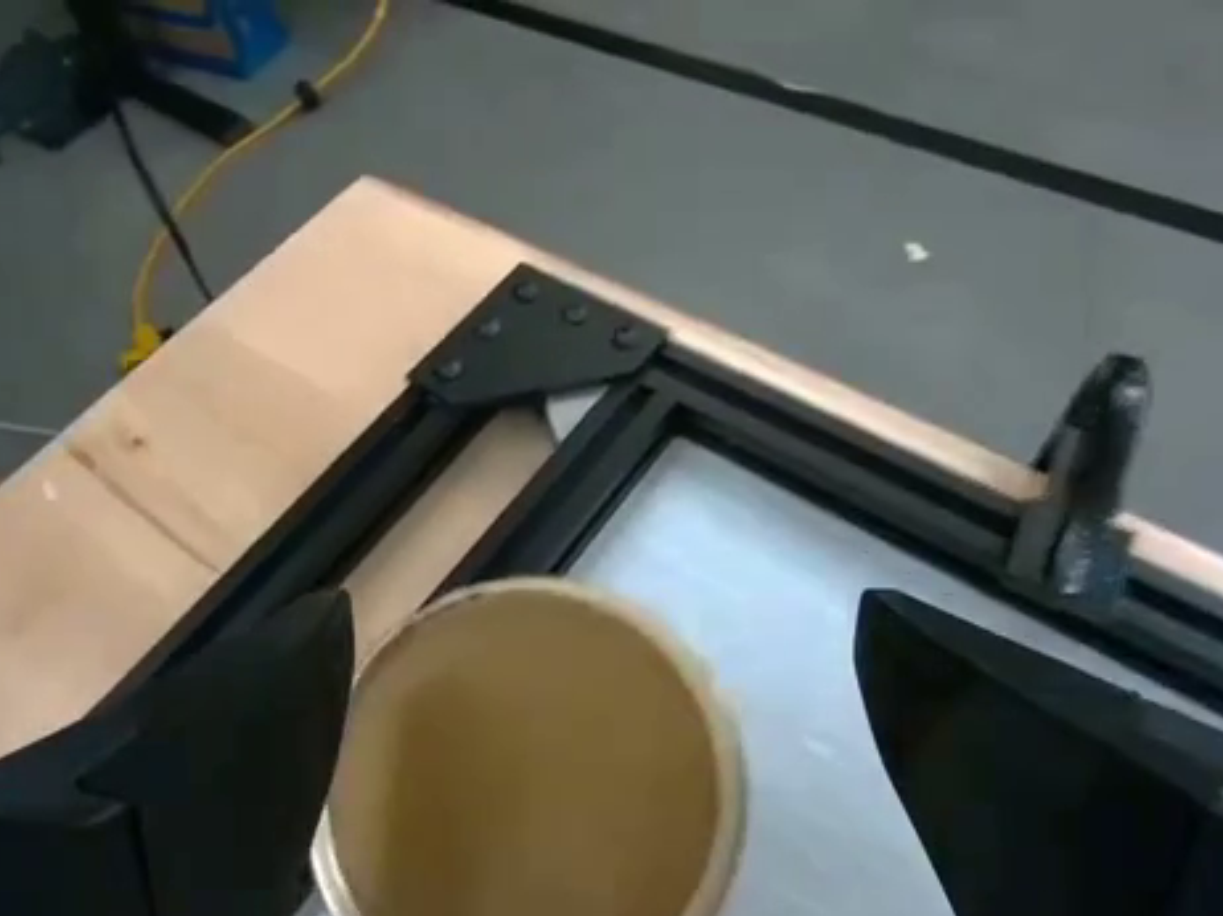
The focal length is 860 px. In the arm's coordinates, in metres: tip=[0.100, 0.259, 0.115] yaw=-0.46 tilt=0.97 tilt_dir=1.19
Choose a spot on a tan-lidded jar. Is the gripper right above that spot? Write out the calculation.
Tan-lidded jar: at (525, 771)
Going straight down, the gripper lands at: (619, 671)
Offset right in the picture ≈ -0.014 m
Offset up in the picture ≈ -0.012 m
Picture right, in the arm's axes = (cos(yaw), sin(yaw)) = (cos(-0.46), sin(-0.46)) = (0.896, -0.444)
Picture up, in the arm's axes = (-sin(yaw), cos(yaw)) = (0.444, 0.896)
Move = offset right × picture right + offset up × picture up = -0.014 × (0.896, -0.444) + (-0.012) × (0.444, 0.896) = (-0.018, -0.005) m
Target = tip + move = (0.100, 0.259) + (-0.018, -0.005) = (0.082, 0.254) m
Distance to move = √((-0.018)² + (-0.005)²) = 0.019 m
Lined up (within 0.02 m)? 0.019 < 0.02, so yes
